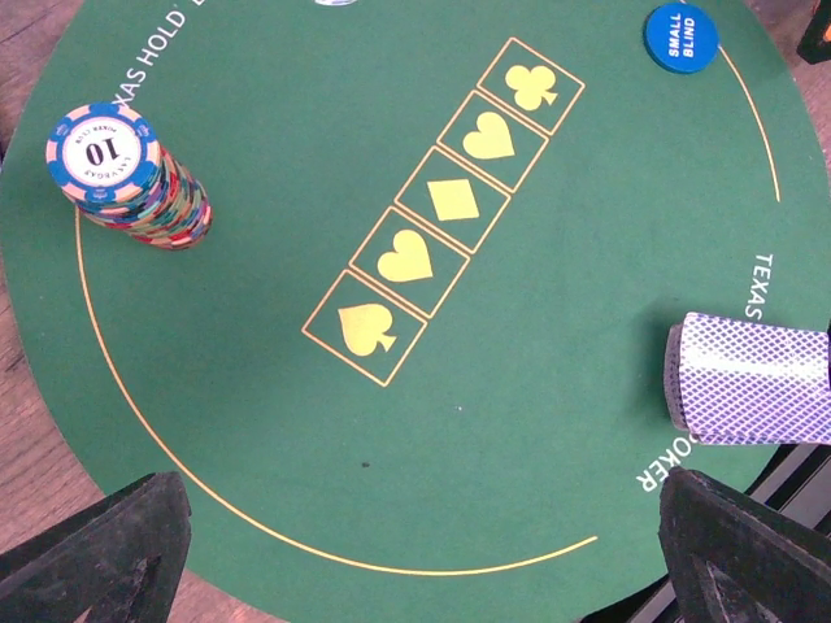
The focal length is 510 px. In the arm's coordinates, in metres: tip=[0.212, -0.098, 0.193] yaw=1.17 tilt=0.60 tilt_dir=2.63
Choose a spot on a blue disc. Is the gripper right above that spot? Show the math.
Blue disc: at (679, 33)
Spot straight below the gripper: (399, 435)
Gap right in the image ~ 0.182 m
Gap up in the image ~ 0.251 m
Image right, in the arm's axes = (cos(yaw), sin(yaw)) = (cos(1.17), sin(1.17)) = (0.390, 0.921)
Image up, in the arm's axes = (-sin(yaw), cos(yaw)) = (-0.921, 0.390)
Move = gap right * image right + gap up * image up = 0.182 * (0.390, 0.921) + 0.251 * (-0.921, 0.390) = (-0.160, 0.266) m
Goal = tip + move = (0.212, -0.098) + (-0.160, 0.266) = (0.052, 0.168) m
Distance to move = sqrt((-0.160)**2 + 0.266**2) = 0.310 m
Lined up (within 0.02 m)? 0.310 >= 0.02, so no
